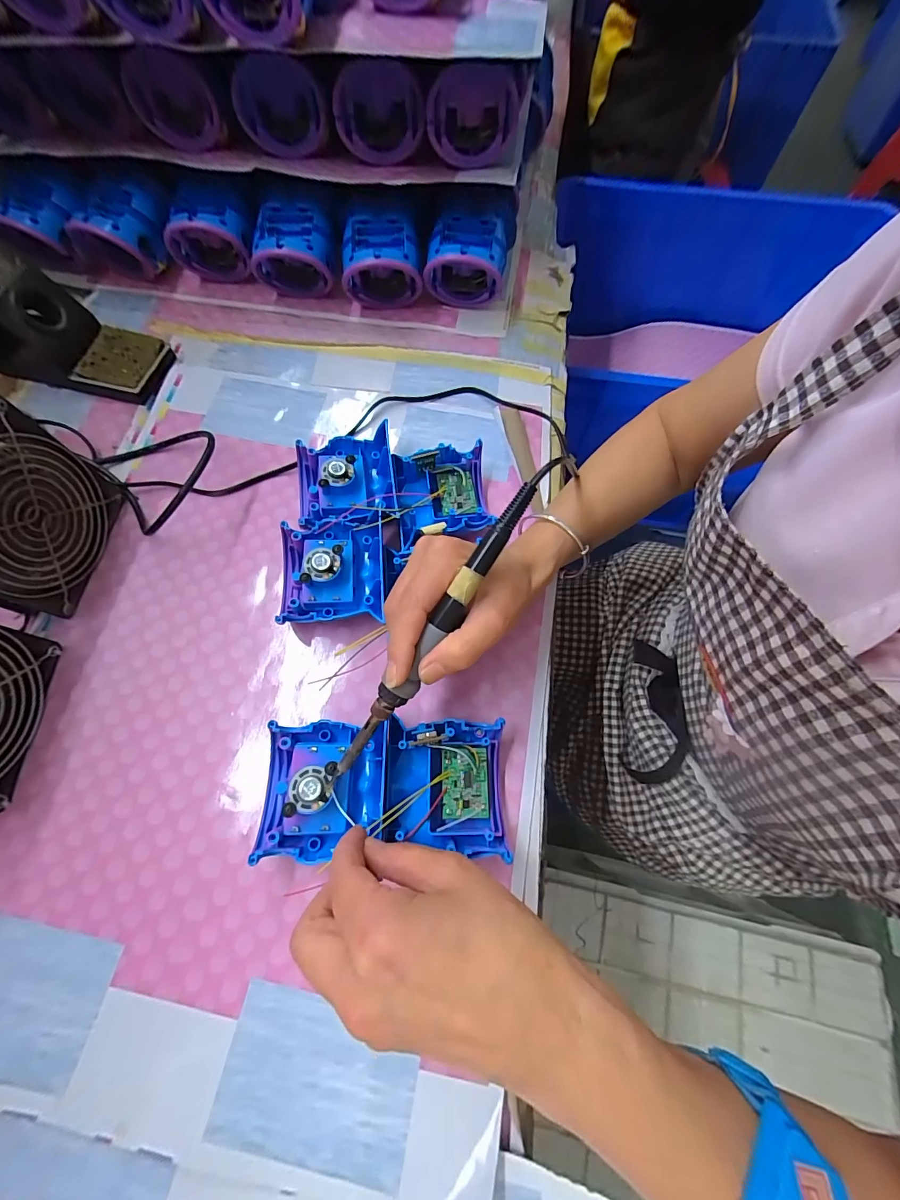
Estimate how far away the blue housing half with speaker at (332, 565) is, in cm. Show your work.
Endpoints: (283, 571), (385, 571)
True span ≈ 8.1 cm
Span in pixels = 385 - 283 = 102 px
Focal length ≈ 420 px
Distance = focal length · true span / span in pixels = 420 · 8.1 / 102 = 33.4 cm
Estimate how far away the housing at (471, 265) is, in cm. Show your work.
Endpoints: (465, 215), (465, 307)
True span ≈ 9.8 cm
Span in pixels = 307 - 215 = 92 px
Distance = focal length · true span / span in pixels = 420 · 9.8 / 92 = 44.7 cm
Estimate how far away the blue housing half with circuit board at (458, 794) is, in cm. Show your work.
Endpoints: (446, 719), (445, 850)
True span ≈ 8.7 cm
Span in pixels = √((446 - 445)² + (850 - 719)²) = 131 px
Distance = focal length · true span / span in pixels = 420 · 8.7 / 131 = 27.9 cm
